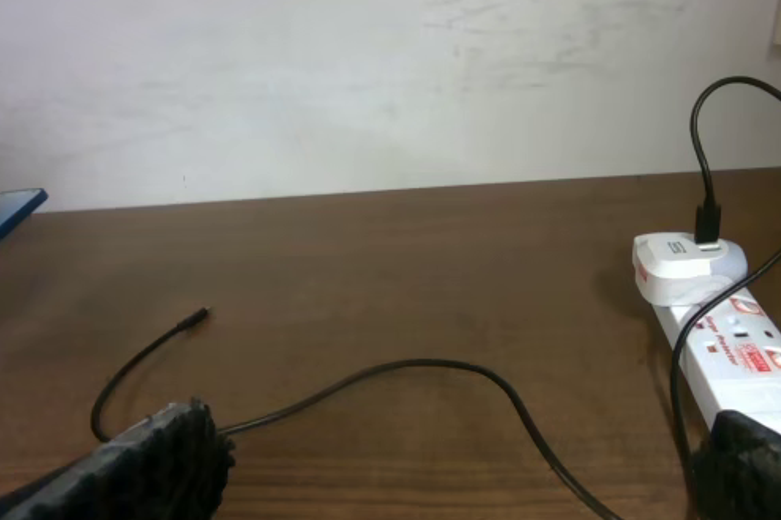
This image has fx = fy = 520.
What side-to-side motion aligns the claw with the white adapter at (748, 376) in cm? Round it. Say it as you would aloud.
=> Sixteen centimetres to the right
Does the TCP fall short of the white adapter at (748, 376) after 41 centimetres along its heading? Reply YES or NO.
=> NO
